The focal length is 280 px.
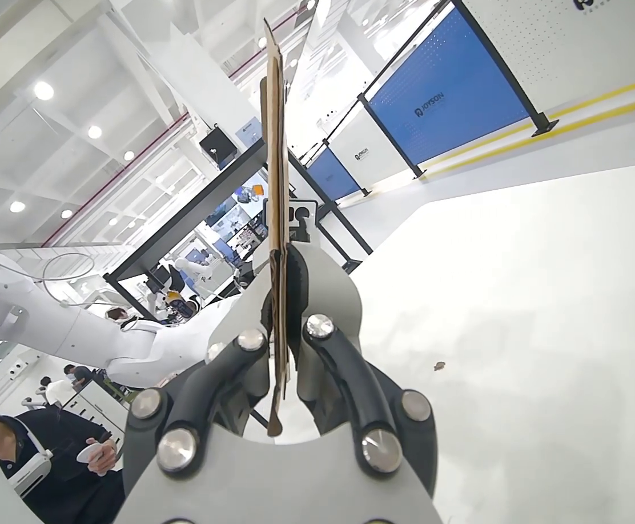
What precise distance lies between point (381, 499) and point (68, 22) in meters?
4.718

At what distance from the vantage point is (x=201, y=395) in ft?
0.215

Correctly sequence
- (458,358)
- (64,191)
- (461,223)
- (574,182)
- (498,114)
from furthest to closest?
1. (64,191)
2. (498,114)
3. (461,223)
4. (574,182)
5. (458,358)

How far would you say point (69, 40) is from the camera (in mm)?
2734

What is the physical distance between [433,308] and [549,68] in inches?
84.24

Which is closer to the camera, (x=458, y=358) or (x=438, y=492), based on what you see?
(x=438, y=492)

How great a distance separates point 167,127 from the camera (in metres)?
4.764

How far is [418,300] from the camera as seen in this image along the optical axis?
46.1 centimetres

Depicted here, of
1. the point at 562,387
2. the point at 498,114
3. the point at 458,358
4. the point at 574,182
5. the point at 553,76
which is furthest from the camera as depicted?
the point at 498,114

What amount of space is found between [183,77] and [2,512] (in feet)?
13.984

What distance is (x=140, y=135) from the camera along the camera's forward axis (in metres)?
4.665

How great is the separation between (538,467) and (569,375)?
79 mm

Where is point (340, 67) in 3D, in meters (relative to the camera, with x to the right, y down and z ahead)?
(0.421, -3.710, 5.195)

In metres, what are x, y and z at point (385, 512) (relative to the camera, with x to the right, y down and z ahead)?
(0.012, 0.046, 0.052)

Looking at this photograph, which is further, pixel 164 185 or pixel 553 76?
pixel 164 185

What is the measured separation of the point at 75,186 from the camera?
435.6cm

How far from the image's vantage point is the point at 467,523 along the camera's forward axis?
0.674ft

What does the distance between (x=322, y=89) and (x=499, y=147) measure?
14.257 ft

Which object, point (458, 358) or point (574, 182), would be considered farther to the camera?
point (574, 182)

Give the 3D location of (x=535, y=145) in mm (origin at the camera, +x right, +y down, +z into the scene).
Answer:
(1473, -774, 1917)

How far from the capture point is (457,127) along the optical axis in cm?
241.1

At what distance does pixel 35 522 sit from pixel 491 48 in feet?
8.868

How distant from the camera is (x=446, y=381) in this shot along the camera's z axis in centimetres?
31.5
